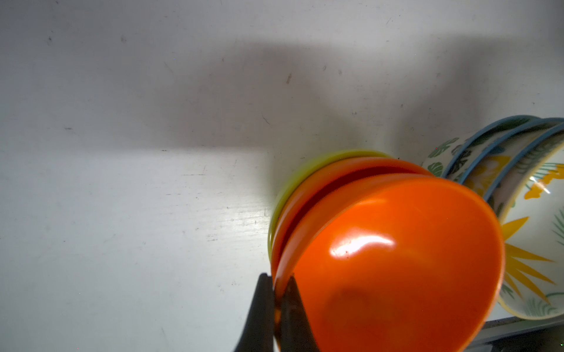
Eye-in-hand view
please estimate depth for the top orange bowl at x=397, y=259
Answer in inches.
5.1 in.
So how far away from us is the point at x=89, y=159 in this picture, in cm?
14.5 cm.
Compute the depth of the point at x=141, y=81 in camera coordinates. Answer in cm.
13.8 cm.
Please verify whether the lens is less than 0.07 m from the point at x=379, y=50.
Nope.
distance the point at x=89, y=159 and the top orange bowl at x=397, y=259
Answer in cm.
22.5 cm.
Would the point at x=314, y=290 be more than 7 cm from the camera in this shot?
Yep.
